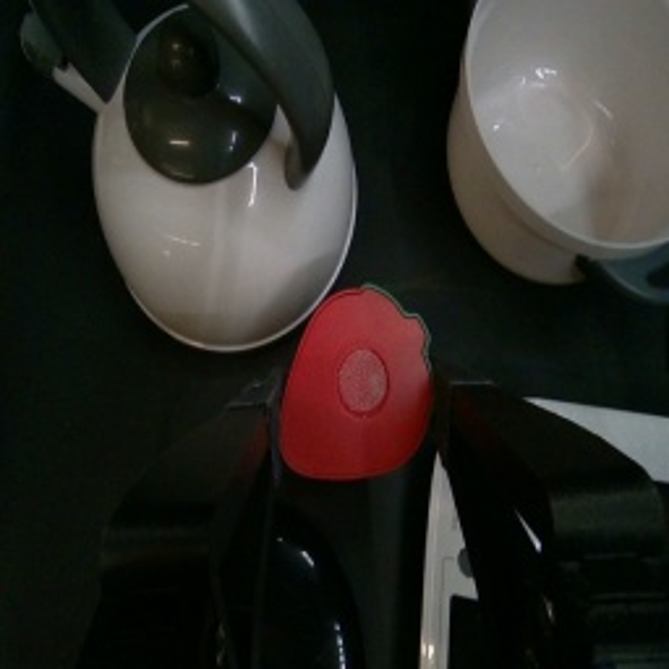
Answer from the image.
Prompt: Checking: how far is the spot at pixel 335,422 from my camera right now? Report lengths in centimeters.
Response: 12.8 cm, roughly.

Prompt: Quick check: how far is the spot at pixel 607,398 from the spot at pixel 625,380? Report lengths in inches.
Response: Close to 0.5 in.

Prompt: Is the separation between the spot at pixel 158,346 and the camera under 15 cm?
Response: no

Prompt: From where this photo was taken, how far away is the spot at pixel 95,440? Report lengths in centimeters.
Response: It's 19.3 cm away.

